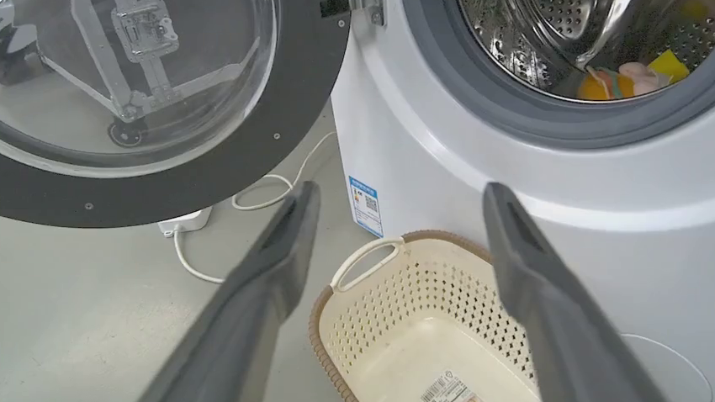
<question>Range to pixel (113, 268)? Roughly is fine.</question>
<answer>837 millimetres</answer>
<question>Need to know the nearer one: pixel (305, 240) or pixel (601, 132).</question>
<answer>pixel (305, 240)</answer>
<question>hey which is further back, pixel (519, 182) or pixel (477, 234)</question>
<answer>pixel (477, 234)</answer>
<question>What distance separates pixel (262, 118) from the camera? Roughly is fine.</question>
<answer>476 millimetres</answer>
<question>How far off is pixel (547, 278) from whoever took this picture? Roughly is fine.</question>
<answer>77 millimetres</answer>
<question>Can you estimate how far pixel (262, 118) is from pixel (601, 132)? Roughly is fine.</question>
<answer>354 millimetres</answer>
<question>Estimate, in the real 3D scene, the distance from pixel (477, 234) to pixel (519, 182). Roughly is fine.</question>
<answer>103 millimetres</answer>
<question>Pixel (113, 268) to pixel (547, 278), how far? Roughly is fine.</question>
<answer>921 millimetres</answer>
